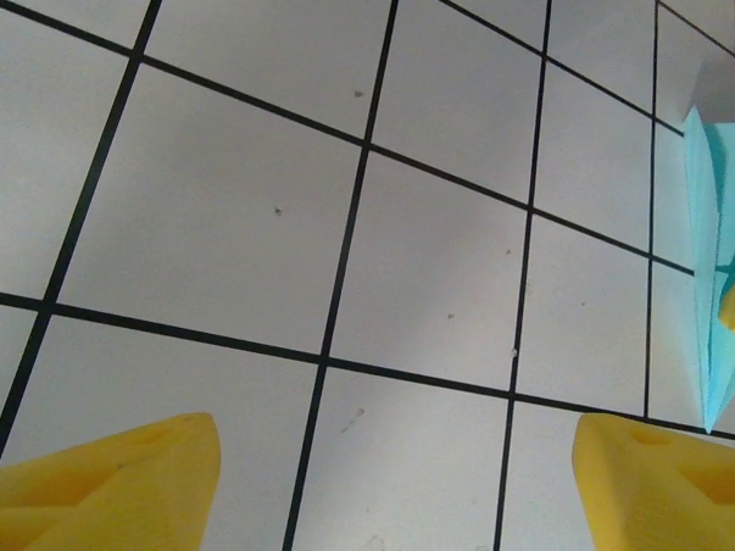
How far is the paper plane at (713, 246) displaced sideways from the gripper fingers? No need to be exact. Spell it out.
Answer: right by twenty-one centimetres
